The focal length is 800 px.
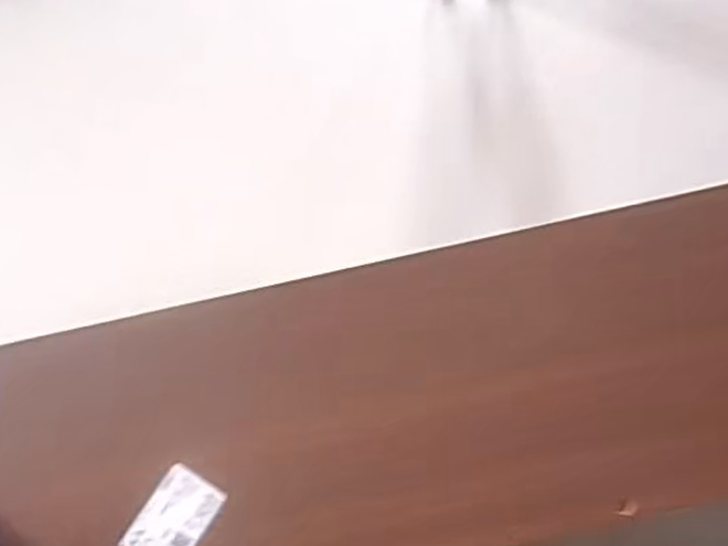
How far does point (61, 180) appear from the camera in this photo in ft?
2.446

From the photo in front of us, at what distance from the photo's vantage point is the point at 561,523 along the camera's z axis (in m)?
0.646

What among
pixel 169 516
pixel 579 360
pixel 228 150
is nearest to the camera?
pixel 169 516

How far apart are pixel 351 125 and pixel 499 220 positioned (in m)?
0.159

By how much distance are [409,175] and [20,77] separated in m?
0.366

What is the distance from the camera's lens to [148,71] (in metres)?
0.746

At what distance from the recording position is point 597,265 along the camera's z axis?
61.4 cm

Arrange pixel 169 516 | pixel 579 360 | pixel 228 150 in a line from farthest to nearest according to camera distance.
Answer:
pixel 228 150 → pixel 579 360 → pixel 169 516

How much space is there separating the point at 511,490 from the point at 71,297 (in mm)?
418

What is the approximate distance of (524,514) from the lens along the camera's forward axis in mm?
661

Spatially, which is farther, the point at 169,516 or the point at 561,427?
the point at 561,427

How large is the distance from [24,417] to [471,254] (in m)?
0.344

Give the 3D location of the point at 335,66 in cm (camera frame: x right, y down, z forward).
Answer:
(-2.2, -19.1, 73.4)

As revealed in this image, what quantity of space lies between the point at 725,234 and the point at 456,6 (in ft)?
1.173

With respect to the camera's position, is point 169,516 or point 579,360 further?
point 579,360

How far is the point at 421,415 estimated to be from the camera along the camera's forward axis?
68.0cm

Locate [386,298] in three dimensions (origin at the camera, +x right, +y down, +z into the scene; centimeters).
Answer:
(2.2, 1.9, 66.2)

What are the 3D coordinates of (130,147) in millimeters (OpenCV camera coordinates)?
(-203, -114, 738)

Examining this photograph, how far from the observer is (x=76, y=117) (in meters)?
0.746

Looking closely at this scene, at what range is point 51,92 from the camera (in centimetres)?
75.4

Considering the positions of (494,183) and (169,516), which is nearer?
(169,516)

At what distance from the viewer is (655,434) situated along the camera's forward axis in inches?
23.77

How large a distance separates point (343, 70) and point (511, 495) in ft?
1.321
